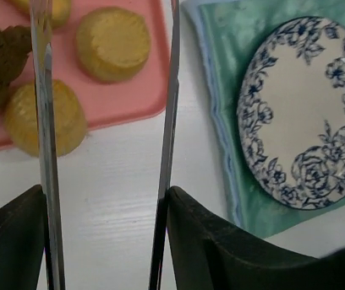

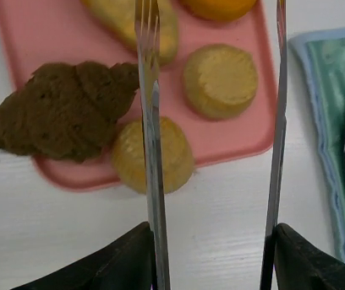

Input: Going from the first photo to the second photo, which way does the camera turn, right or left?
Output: left
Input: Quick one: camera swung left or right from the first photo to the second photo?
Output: left
